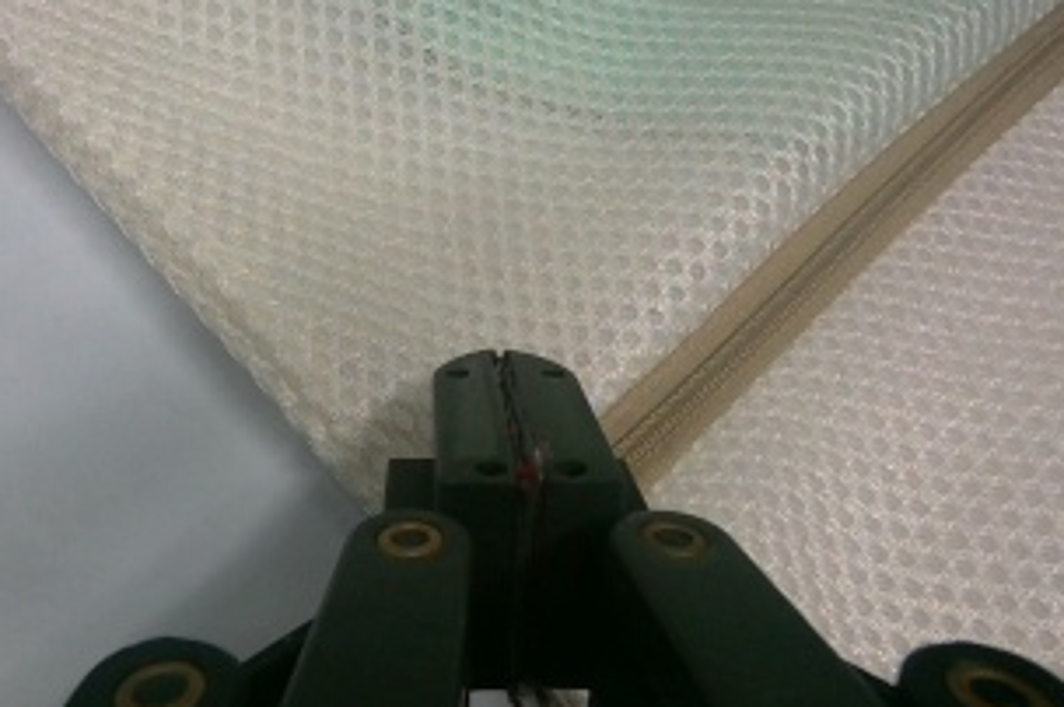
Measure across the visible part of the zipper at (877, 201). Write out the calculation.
True size ≈ 1.3 cm
Opposite edges: (854, 177), (900, 225)
Apparent size = √((900 − 854)² + (225 − 177)²) = 66 px
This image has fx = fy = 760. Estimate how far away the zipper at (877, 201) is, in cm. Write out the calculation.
Depth = focal length × true size ÷ apparent size = 760 × 1.3 ÷ 66 = 15.0 cm
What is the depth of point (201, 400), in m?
0.116
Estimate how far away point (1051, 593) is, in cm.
10.4
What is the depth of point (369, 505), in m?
0.106
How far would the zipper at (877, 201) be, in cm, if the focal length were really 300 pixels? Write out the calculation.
Depth = focal length × true size ÷ apparent size = 300 × 1.3 ÷ 66 = 5.9 cm
